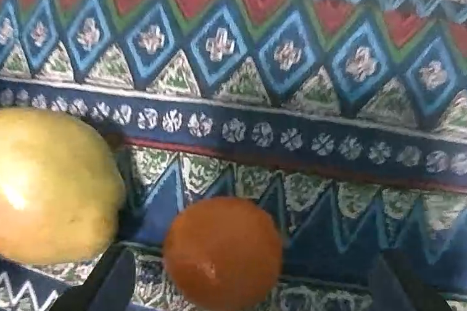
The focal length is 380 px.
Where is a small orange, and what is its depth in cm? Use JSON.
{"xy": [221, 250], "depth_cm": 13.2}
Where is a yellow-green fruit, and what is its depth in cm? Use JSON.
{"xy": [40, 180], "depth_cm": 13.1}
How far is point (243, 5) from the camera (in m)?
0.18
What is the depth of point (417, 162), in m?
0.17
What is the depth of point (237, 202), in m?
0.14
